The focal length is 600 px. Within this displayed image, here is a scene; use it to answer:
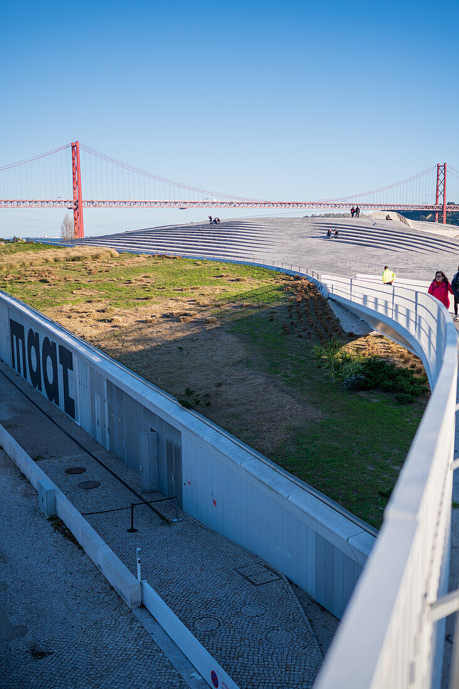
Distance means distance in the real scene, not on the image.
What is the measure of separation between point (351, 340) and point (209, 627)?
1679 cm

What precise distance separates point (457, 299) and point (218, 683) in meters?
10.1

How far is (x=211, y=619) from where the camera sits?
34.3 feet

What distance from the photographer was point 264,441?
15953 mm

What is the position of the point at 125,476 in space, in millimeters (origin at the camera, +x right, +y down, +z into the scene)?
(-3215, 4089, 18625)

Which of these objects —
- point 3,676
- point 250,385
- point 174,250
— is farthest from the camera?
point 174,250

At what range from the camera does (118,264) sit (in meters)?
51.8

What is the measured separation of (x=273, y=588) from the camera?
11.3 m

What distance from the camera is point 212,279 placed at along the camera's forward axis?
141 ft

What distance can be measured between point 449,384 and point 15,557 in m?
11.9

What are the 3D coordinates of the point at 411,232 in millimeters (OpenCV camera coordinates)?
(16663, -10274, 55188)

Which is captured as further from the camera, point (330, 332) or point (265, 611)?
point (330, 332)

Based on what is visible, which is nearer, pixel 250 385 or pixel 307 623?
pixel 307 623

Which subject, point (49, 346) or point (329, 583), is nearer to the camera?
point (329, 583)

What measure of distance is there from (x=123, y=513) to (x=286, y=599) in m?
6.02

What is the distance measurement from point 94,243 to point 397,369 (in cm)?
5507

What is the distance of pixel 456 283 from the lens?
14.5m

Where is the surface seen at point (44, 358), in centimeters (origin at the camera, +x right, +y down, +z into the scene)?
(-834, 64, 2716)

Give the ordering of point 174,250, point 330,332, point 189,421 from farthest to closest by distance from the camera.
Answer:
1. point 174,250
2. point 330,332
3. point 189,421

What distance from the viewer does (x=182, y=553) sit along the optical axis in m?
13.2

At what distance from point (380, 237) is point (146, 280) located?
2367cm

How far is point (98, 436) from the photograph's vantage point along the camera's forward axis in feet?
71.7

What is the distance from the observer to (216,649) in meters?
9.68
